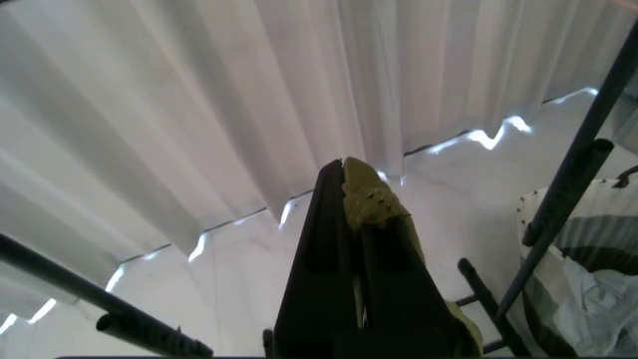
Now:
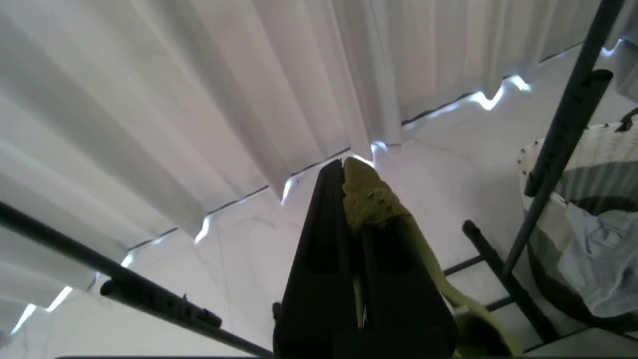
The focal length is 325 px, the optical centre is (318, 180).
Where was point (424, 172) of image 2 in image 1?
[422, 205]
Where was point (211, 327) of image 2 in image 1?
[203, 358]
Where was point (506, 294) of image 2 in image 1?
[499, 337]
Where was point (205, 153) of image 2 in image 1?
[207, 172]
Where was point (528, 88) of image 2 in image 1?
[529, 130]
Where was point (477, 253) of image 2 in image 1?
[471, 293]
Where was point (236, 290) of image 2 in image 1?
[227, 313]
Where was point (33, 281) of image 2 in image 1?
[19, 290]
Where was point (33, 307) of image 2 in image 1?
[14, 317]
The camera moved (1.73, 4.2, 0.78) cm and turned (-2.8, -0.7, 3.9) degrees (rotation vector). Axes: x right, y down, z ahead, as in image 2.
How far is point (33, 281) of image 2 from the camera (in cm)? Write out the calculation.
In image 1: (19, 290)
Lens distortion: small
Without the rotation = (19, 290) rotated by (2.8, 0.7, -3.9) degrees = (38, 291)
Disparity in y = 291 − 281 = 10 px
Pixels from centre = 291 − 180 = 111 px
Depth = (focal length × move down − pixels from centre × move ahead) / disparity = (325 × 4.2 − 111 × 0.78) / 10 = (1365 − 86.58) / 10 = 1278.42 / 10 = 127.8 cm
